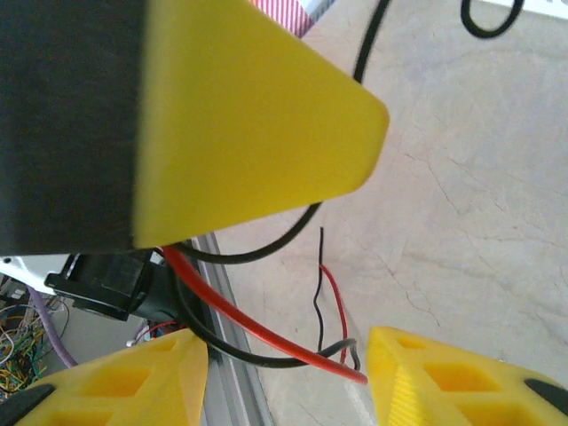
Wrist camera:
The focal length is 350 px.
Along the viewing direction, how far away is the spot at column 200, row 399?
The spot at column 200, row 399 sits about 3.5 in away.
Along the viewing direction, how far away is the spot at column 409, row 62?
The spot at column 409, row 62 sits about 14.5 in away.
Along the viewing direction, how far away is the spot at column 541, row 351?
The spot at column 541, row 351 sits about 7.6 in away.
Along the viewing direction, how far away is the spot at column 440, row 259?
The spot at column 440, row 259 sits about 9.9 in away.
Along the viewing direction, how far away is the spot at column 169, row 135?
The spot at column 169, row 135 sits about 1.6 in away.
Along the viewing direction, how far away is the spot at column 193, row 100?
The spot at column 193, row 100 sits about 1.5 in away.
